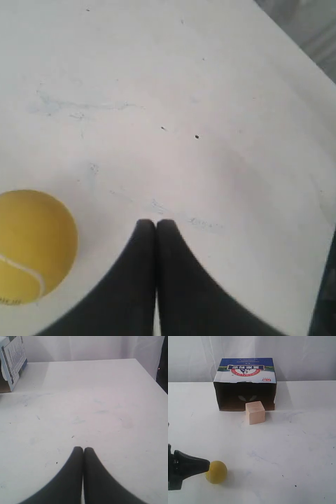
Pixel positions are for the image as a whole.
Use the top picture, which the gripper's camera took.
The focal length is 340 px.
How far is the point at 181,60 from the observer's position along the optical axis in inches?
16.73

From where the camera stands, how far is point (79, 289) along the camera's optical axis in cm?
21.7

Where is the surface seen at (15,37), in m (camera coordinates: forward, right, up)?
(0.305, -0.139, 0.119)

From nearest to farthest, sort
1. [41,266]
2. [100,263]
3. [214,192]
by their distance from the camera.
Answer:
[41,266], [100,263], [214,192]

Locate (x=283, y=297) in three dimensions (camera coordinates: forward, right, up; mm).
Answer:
(297, 94, -106)

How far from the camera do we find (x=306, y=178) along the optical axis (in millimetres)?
415

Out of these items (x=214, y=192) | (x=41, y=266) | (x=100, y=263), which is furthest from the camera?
(x=214, y=192)

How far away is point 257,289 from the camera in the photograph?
287 millimetres

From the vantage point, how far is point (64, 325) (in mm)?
62

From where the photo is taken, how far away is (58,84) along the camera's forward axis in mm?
301

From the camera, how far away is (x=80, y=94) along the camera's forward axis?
0.31m

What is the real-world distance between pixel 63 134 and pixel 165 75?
16.3 cm

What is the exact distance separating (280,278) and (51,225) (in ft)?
0.71

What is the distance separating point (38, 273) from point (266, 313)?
0.631ft

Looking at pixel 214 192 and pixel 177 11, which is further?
pixel 177 11

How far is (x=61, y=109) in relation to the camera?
11.30 inches

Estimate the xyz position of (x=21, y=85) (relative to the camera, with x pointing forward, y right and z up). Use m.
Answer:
(0.280, -0.122, 0.068)

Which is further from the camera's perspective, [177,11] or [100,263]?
[177,11]

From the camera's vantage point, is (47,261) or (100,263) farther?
(100,263)

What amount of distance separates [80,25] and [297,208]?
11.82 inches

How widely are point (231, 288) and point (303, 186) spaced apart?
0.589ft

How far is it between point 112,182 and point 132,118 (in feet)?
0.26

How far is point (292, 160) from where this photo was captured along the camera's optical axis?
422mm
